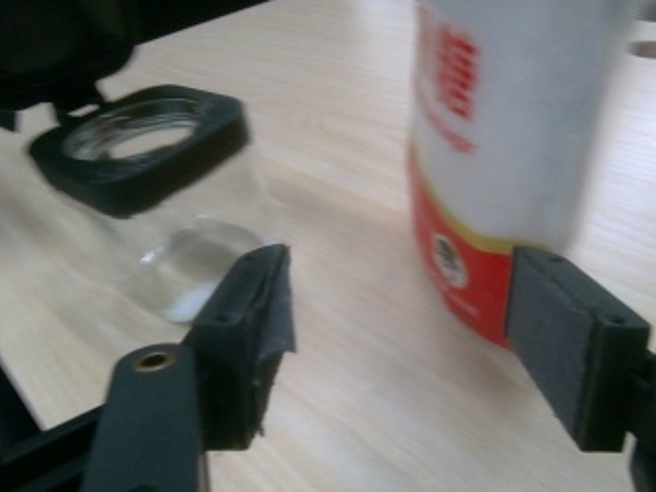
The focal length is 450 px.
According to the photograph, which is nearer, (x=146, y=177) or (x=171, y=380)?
(x=171, y=380)

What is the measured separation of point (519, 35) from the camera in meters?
0.10

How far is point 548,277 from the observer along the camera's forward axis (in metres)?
0.09

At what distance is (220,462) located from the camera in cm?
16.2

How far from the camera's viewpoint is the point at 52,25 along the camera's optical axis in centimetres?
19.2

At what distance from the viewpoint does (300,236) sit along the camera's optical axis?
25.2 centimetres

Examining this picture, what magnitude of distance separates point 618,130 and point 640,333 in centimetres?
27.7

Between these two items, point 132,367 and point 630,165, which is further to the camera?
point 630,165

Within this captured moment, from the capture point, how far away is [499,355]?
175mm

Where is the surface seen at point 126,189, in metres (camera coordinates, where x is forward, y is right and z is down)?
(0.162, -0.071, -0.020)

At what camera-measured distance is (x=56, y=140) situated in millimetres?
197

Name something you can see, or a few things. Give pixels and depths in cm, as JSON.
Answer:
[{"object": "jar", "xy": [162, 195], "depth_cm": 16.9}]

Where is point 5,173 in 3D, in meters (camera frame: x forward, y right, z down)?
(0.375, -0.261, -0.059)

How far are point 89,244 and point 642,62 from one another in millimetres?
442

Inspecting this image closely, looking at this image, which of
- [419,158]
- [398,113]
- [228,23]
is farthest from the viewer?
[228,23]

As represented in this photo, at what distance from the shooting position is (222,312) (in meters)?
0.07

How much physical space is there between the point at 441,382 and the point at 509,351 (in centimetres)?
3.1
